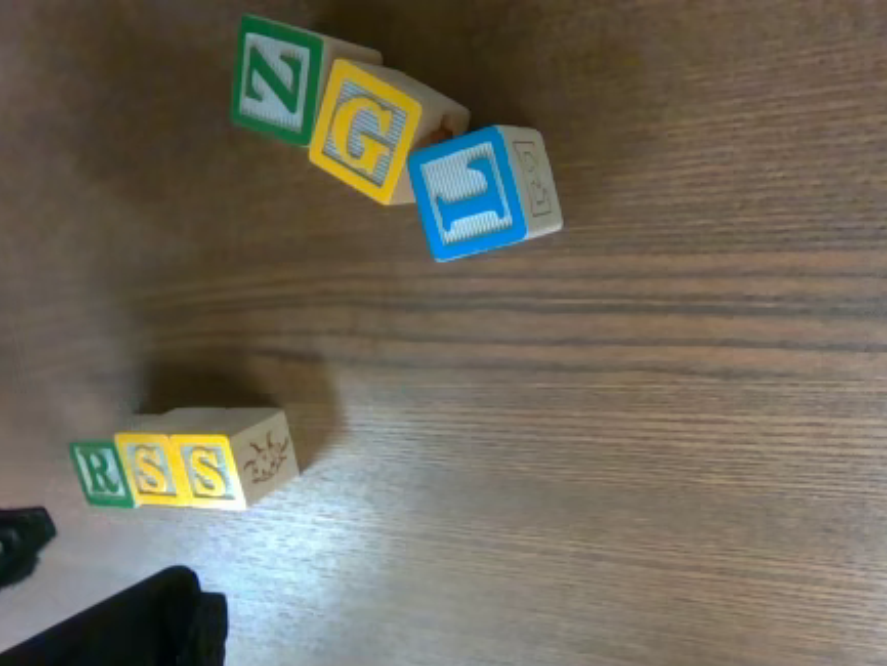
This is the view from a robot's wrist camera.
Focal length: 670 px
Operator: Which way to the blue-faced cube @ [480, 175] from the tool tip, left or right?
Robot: left
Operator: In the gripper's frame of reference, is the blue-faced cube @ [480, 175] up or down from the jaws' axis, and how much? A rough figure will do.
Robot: up by 4 cm
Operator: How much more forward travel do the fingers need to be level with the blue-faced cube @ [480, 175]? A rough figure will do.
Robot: 11 cm
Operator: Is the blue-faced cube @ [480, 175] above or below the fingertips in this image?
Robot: above
